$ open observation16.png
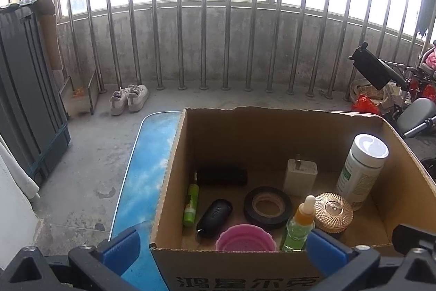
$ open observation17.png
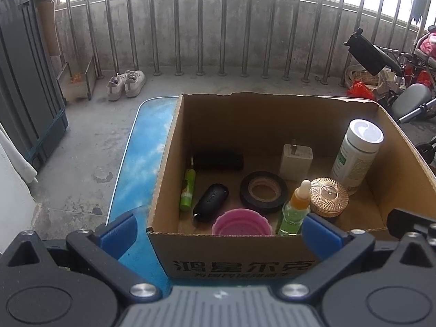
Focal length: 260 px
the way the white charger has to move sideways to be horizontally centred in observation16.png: left.
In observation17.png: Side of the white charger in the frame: right.
